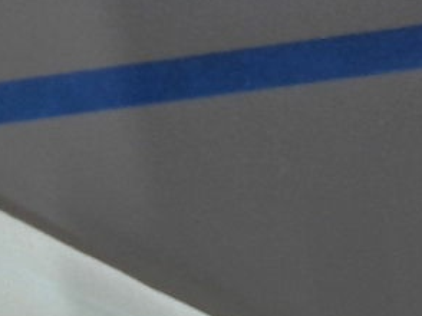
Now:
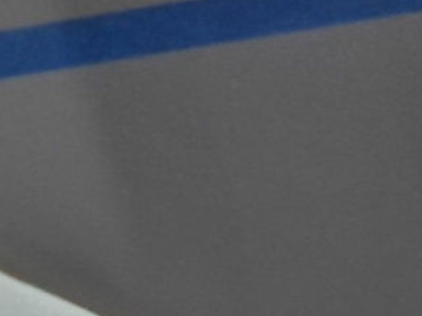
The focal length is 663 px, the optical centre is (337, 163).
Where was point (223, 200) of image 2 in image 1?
[343, 218]
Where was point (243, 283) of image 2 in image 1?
[358, 297]
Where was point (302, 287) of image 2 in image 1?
[413, 303]
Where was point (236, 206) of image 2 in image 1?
[355, 224]
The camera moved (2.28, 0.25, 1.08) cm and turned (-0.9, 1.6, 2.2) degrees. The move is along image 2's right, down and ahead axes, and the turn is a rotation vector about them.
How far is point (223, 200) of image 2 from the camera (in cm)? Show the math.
Match in image 1: (343, 218)
Lens distortion: small
With the camera's turn undone = (343, 218) rotated by (0.9, -1.6, -2.2) degrees = (326, 208)
Disparity in x = 326 - 223 = 103 px
Pixels from centre = 326 - 337 = -11 px
Depth = (focal length * move right - pixels from centre * move ahead) / disparity = (663 * 2.28 - (-11) * 1.08) / 103 = (1511.64 - (-11.88)) / 103 = 1523.52 / 103 = 14.8 cm
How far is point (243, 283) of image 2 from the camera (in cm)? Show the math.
Match in image 1: (358, 297)
Lens distortion: small
With the camera's turn undone = (358, 297) rotated by (0.9, -1.6, -2.2) degrees = (344, 286)
Disparity in x = 344 - 243 = 101 px
Pixels from centre = 344 - 337 = 7 px
Depth = (focal length * move right - pixels from centre * move ahead) / disparity = (663 * 2.28 - 7 * 1.08) / 101 = (1511.64 - 7.56) / 101 = 1504.08 / 101 = 14.9 cm
